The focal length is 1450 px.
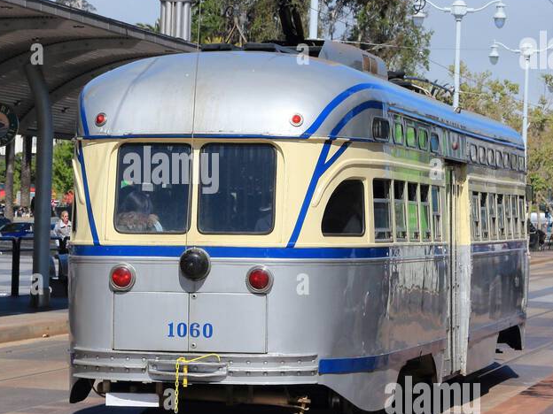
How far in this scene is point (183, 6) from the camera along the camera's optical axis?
43.7 meters

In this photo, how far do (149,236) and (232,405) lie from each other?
2.23 metres

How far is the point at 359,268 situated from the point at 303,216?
0.72 metres

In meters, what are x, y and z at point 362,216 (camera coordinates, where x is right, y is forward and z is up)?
(0.68, 11.50, -0.07)

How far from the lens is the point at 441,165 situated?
14.0 m

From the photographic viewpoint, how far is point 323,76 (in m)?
11.4

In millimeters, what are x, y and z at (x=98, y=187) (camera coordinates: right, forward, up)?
(-1400, 11366, 158)

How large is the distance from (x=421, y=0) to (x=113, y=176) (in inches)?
1460

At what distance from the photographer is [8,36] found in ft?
73.1

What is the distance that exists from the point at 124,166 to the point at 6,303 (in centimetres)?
1598

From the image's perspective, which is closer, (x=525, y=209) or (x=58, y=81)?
(x=525, y=209)

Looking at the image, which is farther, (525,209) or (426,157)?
(525,209)

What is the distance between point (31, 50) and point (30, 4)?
3523mm

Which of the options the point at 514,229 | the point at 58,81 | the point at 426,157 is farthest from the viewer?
the point at 58,81

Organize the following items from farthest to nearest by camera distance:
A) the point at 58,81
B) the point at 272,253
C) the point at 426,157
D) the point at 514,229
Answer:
the point at 58,81
the point at 514,229
the point at 426,157
the point at 272,253

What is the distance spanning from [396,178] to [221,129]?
1946 millimetres

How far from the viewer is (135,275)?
36.1 feet

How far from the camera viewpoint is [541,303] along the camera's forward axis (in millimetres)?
34282

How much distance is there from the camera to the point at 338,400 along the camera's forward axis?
1155cm

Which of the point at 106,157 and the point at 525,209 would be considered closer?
the point at 106,157

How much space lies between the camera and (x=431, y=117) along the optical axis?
13.7m

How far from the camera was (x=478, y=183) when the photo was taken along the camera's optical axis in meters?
15.8

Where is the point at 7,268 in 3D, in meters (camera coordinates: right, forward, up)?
(-8.66, 46.24, -1.99)
